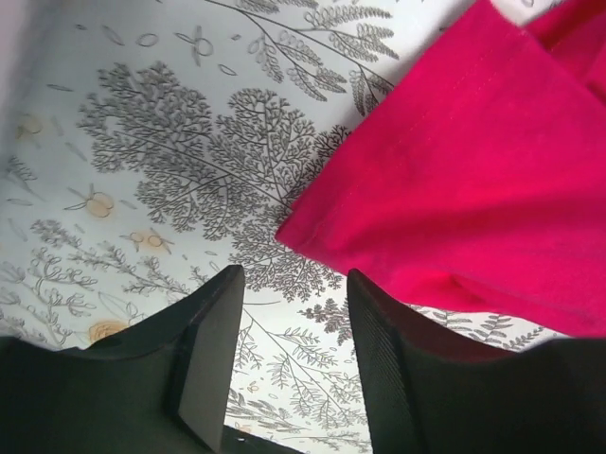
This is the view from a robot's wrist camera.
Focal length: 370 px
> What's the spacing between the jaw tips and the red cloth seen at [464, 196], in cm? Reply in plain English.
That's about 7.7 centimeters.
